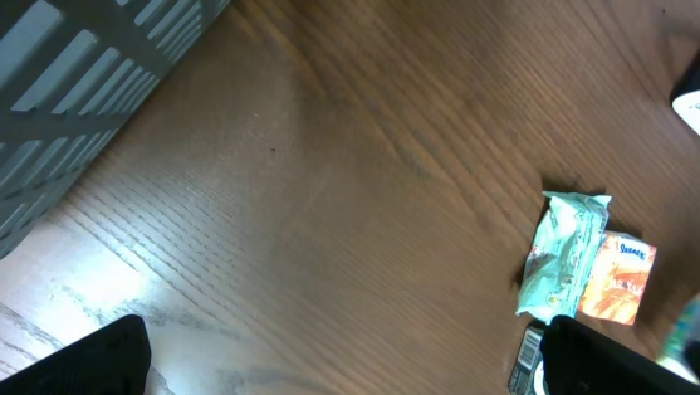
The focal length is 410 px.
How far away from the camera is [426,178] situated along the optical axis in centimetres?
32.8

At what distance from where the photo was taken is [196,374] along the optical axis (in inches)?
11.89

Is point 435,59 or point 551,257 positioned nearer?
point 435,59

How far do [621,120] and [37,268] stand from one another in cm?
48.0

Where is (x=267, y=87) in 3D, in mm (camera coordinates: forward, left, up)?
(289, 59, 78)

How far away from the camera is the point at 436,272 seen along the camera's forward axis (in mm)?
341

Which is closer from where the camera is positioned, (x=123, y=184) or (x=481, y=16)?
(x=123, y=184)

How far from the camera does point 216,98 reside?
11.08 inches

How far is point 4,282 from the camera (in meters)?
0.263

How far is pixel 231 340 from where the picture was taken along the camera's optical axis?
306mm

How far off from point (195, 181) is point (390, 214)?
148 mm

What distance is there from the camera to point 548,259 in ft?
1.115

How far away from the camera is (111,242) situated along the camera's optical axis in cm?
27.6

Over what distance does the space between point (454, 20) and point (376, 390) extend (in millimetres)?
306

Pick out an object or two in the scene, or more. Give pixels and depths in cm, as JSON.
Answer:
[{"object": "orange packet", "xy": [617, 281], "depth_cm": 35.4}, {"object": "teal packet", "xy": [562, 257], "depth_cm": 33.6}]

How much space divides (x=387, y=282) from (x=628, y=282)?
213 millimetres

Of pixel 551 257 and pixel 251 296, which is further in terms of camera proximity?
pixel 551 257

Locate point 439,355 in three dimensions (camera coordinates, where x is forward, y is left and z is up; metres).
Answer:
(0.352, -0.077, -0.136)
